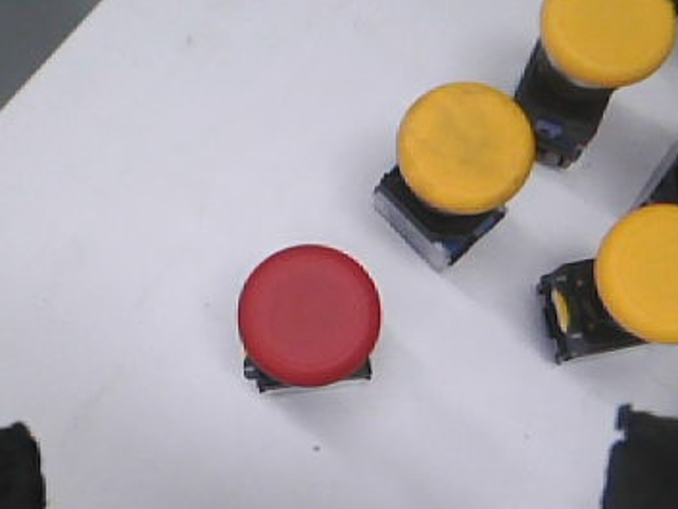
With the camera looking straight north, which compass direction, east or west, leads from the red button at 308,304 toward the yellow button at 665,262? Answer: east
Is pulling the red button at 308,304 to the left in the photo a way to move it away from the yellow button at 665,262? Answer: yes
